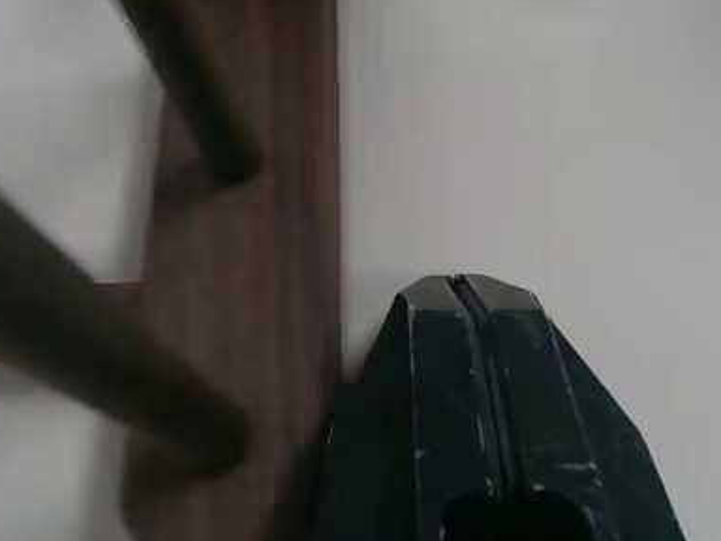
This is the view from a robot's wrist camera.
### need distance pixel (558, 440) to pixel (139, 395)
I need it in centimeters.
3.8

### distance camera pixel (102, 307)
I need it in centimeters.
6.8

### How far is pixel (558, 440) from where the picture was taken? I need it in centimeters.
6.5

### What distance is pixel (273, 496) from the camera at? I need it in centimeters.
8.2

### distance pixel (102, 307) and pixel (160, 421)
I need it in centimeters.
1.3

